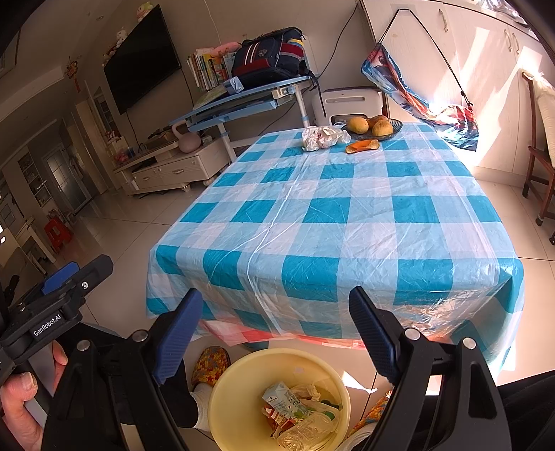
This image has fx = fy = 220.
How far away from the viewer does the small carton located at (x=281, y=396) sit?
341 millimeters
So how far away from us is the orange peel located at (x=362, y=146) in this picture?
385 millimeters
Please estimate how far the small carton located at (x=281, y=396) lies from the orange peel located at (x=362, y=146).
523 millimeters
